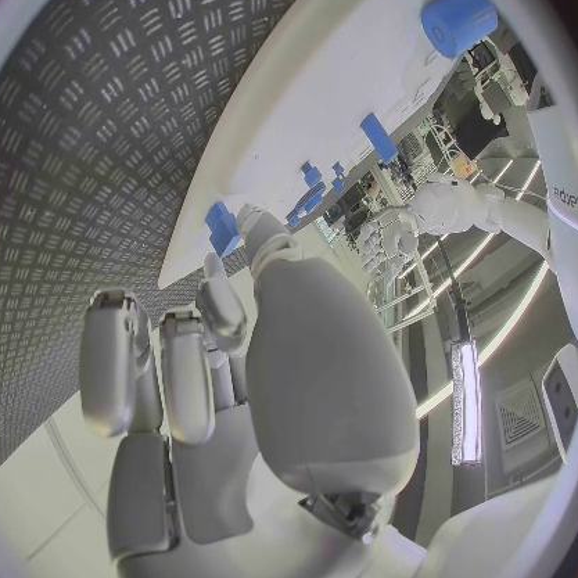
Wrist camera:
3D distance between the spot at pixel [176, 241] and the spot at pixel [355, 198] (cm): 202
the spot at pixel [176, 241] distance to camera (cm): 11
proximity winner the spot at pixel [110, 179] vs the spot at pixel [207, 205]: spot at pixel [110, 179]
